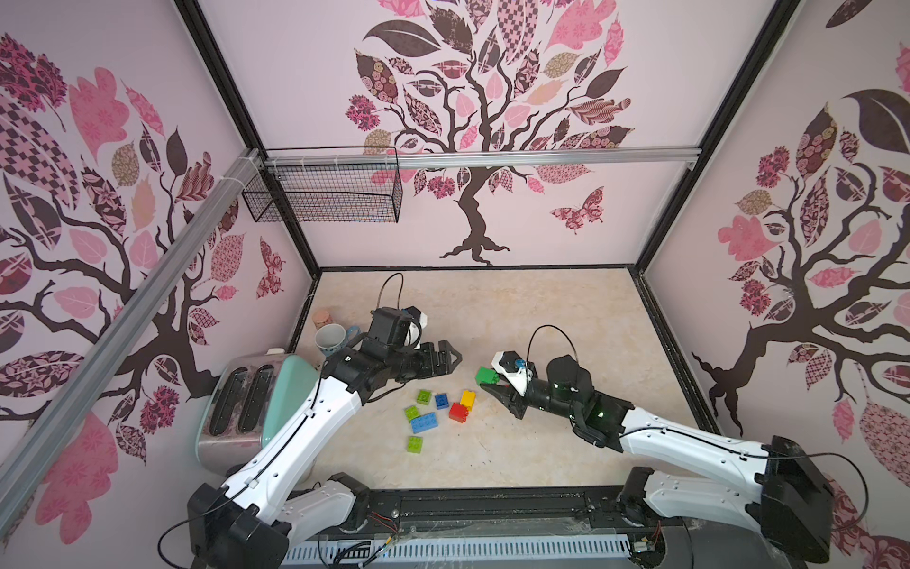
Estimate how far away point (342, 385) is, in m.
0.497
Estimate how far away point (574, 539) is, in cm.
72.5
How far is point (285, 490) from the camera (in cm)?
42.6
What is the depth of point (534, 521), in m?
0.744
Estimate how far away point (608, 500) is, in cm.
76.2
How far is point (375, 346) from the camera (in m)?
0.573
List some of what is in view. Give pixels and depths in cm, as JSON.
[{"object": "black base rail", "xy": [394, 511], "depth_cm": 74.8}]
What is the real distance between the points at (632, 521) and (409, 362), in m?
0.578
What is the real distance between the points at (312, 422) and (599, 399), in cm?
47.5
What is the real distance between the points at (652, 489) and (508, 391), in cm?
31.6
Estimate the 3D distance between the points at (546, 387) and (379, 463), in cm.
46.1
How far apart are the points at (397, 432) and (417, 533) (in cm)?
22.3
